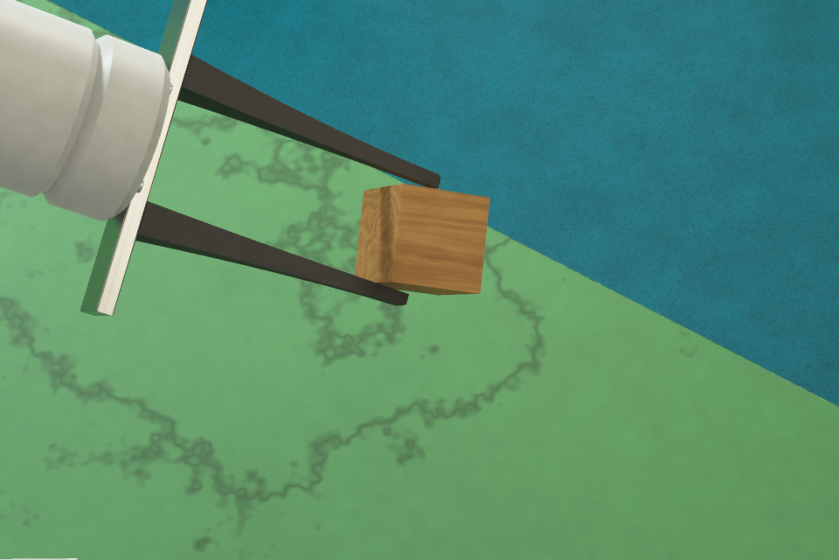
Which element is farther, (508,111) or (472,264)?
(508,111)

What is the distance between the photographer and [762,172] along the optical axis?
5.919 feet

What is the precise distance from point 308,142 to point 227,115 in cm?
3.1

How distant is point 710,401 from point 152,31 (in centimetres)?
130.2

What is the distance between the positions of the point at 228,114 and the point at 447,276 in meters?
0.097

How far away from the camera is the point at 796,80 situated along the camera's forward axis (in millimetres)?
1877

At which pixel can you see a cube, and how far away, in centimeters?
(422, 239), 60.6 centimeters

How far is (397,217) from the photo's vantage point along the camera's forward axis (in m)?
0.604

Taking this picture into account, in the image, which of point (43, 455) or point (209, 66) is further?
point (43, 455)

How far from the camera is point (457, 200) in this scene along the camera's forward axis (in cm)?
61.3

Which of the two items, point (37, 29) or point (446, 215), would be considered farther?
point (446, 215)

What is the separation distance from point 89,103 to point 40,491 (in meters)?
0.272

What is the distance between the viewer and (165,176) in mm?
865

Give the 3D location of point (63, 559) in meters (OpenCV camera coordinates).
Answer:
(-0.141, 0.110, 0.671)

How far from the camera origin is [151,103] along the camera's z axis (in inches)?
21.79

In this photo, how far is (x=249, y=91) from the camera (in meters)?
0.590

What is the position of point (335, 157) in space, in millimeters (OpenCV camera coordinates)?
(-43, -63, 869)

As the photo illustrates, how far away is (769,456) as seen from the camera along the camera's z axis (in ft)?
2.495
